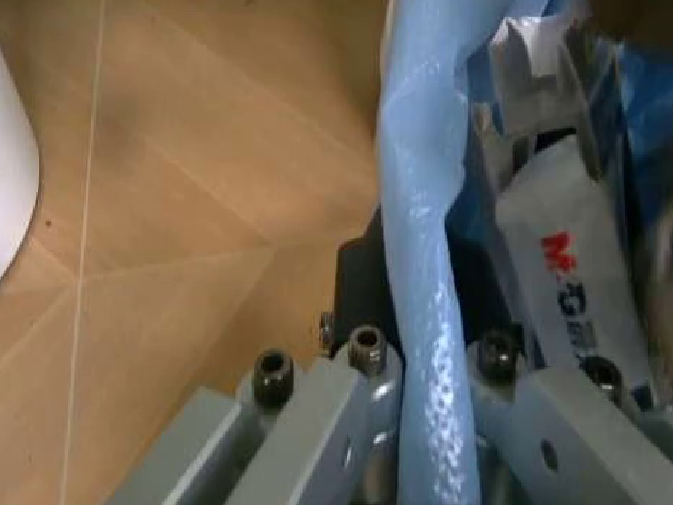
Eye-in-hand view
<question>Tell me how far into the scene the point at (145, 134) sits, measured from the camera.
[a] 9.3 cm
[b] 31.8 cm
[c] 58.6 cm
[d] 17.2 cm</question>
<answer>c</answer>
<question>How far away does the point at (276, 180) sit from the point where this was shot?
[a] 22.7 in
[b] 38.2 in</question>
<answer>a</answer>
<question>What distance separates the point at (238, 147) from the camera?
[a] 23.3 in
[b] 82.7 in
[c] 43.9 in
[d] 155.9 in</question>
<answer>a</answer>
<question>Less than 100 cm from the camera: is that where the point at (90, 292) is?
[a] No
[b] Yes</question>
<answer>b</answer>
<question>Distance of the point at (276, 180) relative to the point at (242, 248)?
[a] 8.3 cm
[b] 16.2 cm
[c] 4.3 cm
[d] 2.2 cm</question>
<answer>a</answer>
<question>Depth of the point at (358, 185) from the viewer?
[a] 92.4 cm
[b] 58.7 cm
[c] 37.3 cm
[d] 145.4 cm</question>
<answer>b</answer>
